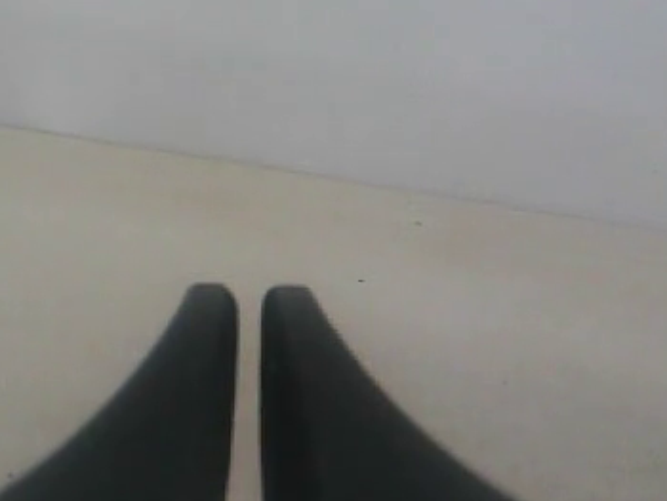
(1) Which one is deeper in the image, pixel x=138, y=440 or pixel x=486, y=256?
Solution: Pixel x=486, y=256.
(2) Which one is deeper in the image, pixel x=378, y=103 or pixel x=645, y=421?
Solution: Pixel x=378, y=103.
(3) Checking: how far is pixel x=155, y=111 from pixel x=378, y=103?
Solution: 6.5 inches.
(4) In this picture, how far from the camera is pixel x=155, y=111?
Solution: 26.9 inches.
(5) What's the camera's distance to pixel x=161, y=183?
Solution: 26.2 inches.
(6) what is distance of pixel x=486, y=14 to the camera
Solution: 25.2 inches.
